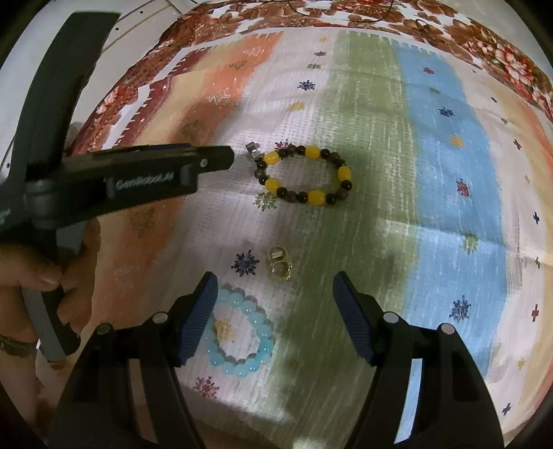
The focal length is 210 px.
<question>Camera-to-point (103, 259) range? No need to be exact.</question>
<answer>202 mm</answer>
<question>please estimate depth for point (212, 66)
No need to be exact.</question>
<answer>312 mm</answer>
<question>From the camera's point of view, is point (202, 63) or point (281, 329) farther away?</question>
<answer>Point (202, 63)</answer>
<question>Does point (440, 144) lie farther from the camera than point (184, 315)?</question>
<answer>Yes</answer>
<question>How far away from the viewer does point (361, 146) sit? No need to be exact.</question>
<answer>185 mm</answer>
<question>How far do you reckon point (184, 315) is from point (281, 329)? No need to be exact.</question>
<answer>88 mm</answer>
